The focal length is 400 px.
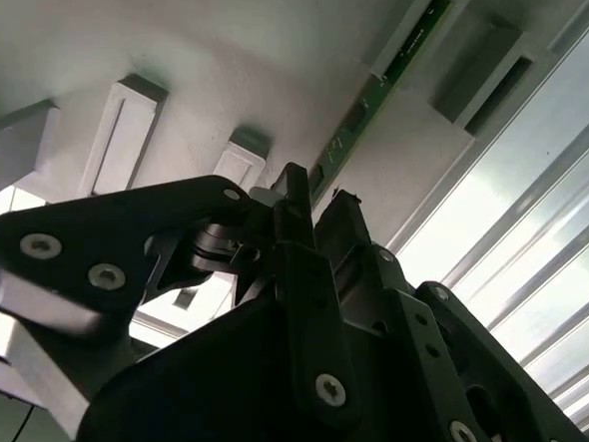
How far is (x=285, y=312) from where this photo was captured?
8.1cm

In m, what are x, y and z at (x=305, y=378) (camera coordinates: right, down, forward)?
(0.002, 0.026, 0.065)

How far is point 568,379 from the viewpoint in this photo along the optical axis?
0.252 metres

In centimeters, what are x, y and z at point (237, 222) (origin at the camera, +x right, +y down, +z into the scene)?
(-1.7, 0.1, 11.5)

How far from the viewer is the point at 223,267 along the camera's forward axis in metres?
0.114

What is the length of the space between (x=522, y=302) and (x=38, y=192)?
0.258m

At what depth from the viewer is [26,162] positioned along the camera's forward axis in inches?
6.45

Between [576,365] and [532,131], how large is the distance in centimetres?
16.4

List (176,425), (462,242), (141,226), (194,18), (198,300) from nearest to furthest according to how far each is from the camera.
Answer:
(176,425) < (141,226) < (194,18) < (462,242) < (198,300)

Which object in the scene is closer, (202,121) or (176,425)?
(176,425)

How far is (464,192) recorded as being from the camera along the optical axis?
0.188 metres

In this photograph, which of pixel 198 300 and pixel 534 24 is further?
pixel 198 300

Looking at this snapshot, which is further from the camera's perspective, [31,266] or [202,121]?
[202,121]

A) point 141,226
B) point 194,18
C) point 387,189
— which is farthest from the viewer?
point 387,189

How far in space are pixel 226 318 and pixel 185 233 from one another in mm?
30

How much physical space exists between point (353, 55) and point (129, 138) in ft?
0.313

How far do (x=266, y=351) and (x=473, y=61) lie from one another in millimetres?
134

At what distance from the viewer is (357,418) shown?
0.206 ft

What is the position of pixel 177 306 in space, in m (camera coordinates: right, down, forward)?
(-0.068, 0.049, 0.227)

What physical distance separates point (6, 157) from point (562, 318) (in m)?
0.286

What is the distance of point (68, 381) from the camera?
62 mm

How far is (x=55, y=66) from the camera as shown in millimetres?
154

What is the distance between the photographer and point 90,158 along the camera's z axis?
0.162 metres
